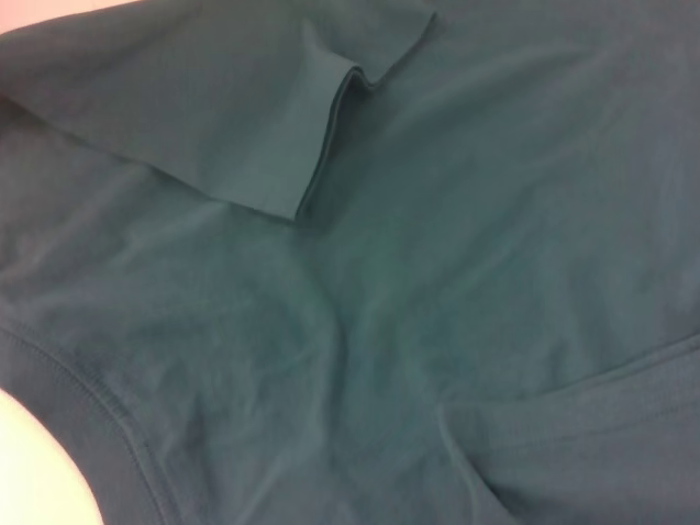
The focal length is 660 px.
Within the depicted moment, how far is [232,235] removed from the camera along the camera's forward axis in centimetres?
34.1

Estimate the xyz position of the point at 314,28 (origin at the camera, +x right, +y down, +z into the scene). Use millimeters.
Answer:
(-21, -143, 409)

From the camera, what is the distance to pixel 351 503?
280 mm

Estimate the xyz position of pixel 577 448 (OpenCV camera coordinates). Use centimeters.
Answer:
(9.9, 8.1, 29.1)

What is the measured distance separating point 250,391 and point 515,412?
0.394 ft

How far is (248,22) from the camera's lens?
0.408m

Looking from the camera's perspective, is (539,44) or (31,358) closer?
(31,358)

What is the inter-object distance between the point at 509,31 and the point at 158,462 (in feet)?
1.035

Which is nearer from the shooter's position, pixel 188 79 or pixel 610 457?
pixel 610 457

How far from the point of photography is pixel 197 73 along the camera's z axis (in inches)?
15.33

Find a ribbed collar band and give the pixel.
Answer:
(99, 428)

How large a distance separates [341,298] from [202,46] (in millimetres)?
182

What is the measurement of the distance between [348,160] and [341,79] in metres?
0.053

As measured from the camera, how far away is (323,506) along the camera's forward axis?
0.915 ft

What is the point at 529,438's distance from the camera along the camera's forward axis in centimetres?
29.3

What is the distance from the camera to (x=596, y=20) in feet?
1.359

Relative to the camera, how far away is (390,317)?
32.1cm
